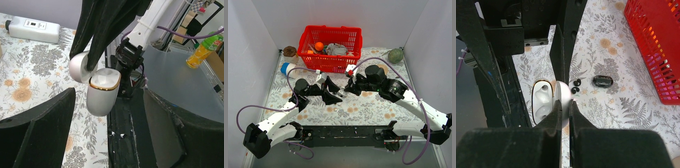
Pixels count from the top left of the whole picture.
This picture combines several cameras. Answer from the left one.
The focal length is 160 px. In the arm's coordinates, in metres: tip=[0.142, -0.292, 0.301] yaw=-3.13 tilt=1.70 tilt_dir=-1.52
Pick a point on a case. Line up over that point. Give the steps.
Case: at (102, 95)
Where the gripper would land: (109, 91)
Offset right in the picture ≈ -0.011 m
Offset up in the picture ≈ -0.025 m
Picture right, in the arm's axes = (cos(yaw), sin(yaw)) = (cos(-3.13), sin(-3.13)) = (-1.000, -0.012)
Picture up, in the arm's axes = (-sin(yaw), cos(yaw)) = (0.012, -1.000)
Move = offset right * picture right + offset up * picture up = -0.011 * (-1.000, -0.012) + (-0.025) * (0.012, -1.000) = (0.011, 0.025) m
Target = tip + move = (0.142, -0.292) + (0.011, 0.025) = (0.153, -0.267) m
Distance to move = sqrt(0.011^2 + 0.025^2) = 0.027 m
Lined up already (within 0.02 m)? 0.027 >= 0.02, so no
